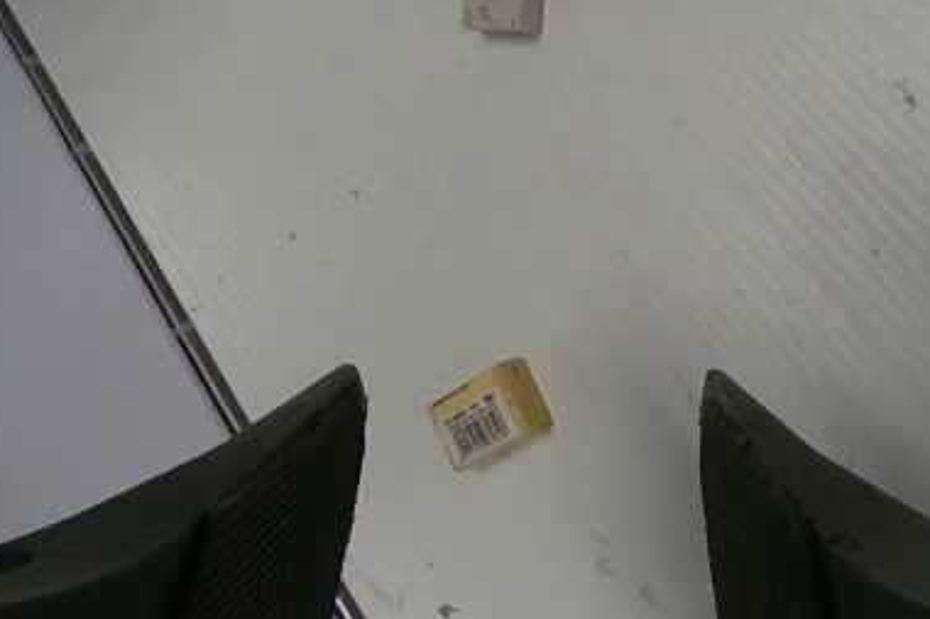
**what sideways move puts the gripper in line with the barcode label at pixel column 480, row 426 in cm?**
My estimate is 2.0 cm left.

